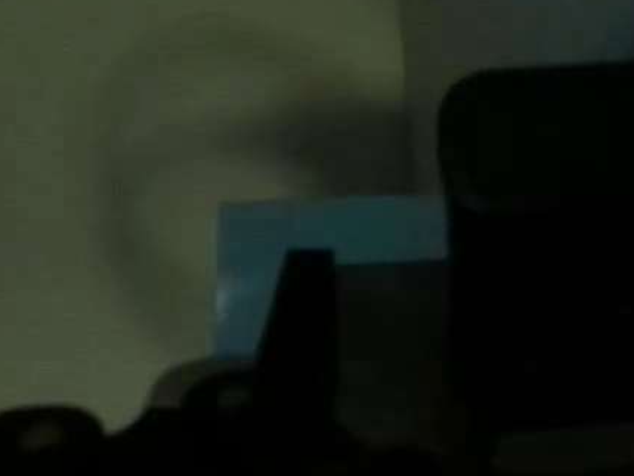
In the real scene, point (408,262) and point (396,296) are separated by 13 millimetres, point to point.
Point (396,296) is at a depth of 201 millimetres.
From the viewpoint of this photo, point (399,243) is 191 millimetres away.
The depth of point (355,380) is 234 millimetres.
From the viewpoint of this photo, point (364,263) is 192 millimetres away.
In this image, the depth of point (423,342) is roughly 218 millimetres.
